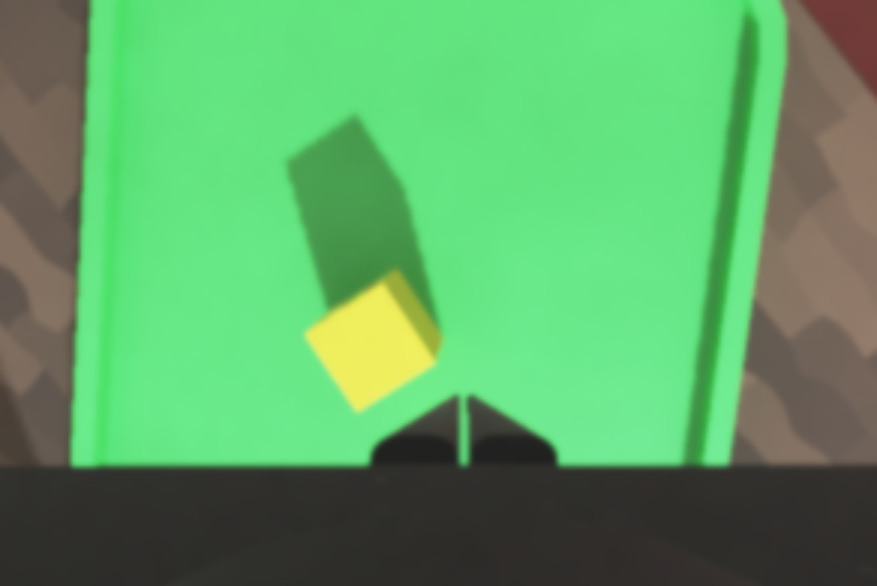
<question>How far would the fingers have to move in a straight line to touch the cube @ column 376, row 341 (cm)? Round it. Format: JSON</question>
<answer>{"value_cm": 8}</answer>
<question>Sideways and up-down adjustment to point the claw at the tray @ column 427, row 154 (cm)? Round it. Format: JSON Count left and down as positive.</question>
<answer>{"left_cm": 1, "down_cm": -5}</answer>
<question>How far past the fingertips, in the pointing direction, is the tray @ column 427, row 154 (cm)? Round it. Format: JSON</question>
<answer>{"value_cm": 10}</answer>
